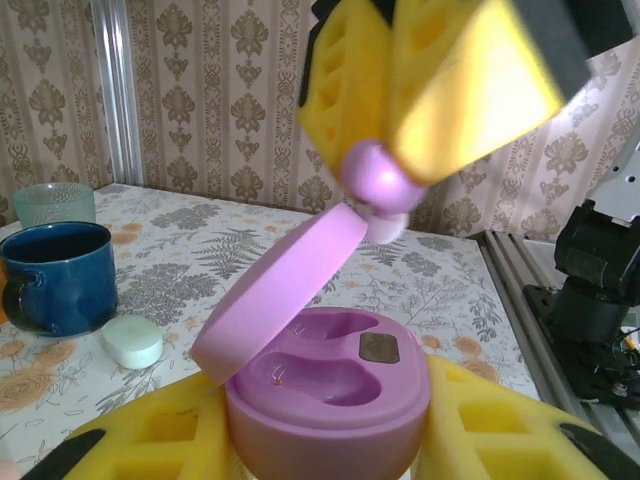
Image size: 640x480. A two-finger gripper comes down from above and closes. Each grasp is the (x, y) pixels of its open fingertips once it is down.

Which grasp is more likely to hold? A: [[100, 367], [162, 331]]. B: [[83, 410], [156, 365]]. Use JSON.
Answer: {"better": "A", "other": "finger_hits_object"}

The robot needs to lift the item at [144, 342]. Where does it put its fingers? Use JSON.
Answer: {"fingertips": [[100, 368], [164, 332]]}

